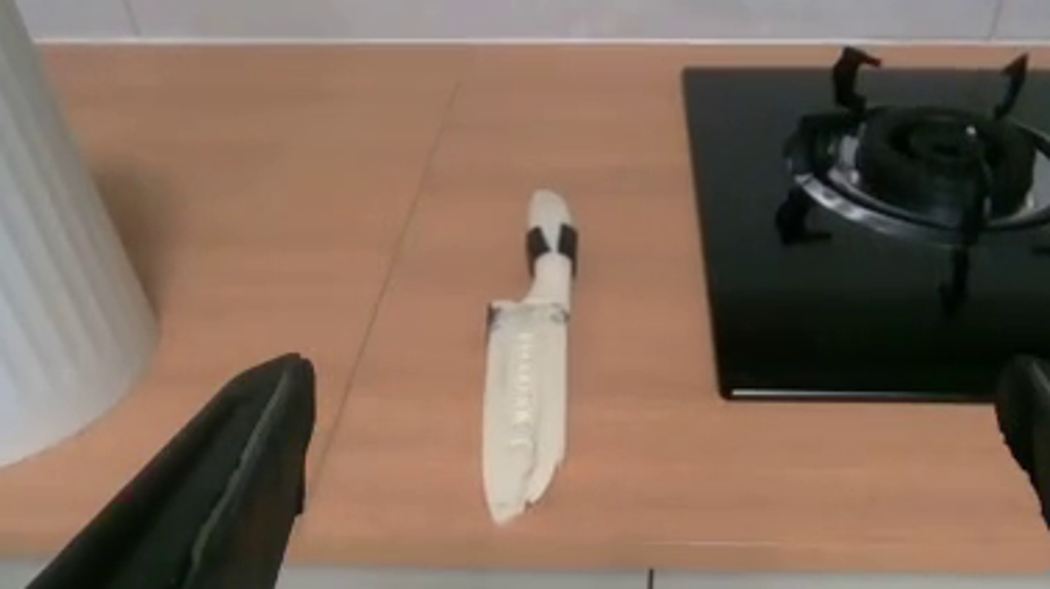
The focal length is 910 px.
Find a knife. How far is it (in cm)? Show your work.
Position in the image: (529, 323)
Edges: (487, 355), (564, 359)
Size in pixels = √((564 - 487)² + (359 - 355)²) = 77 px
Physical size ≈ 4.0 cm
Distance from the camera = focal length × physical size / size in pixels = 910 × 4.0 / 77 = 47.3 cm
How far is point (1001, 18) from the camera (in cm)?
79.6
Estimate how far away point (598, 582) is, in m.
0.41
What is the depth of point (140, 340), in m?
0.47
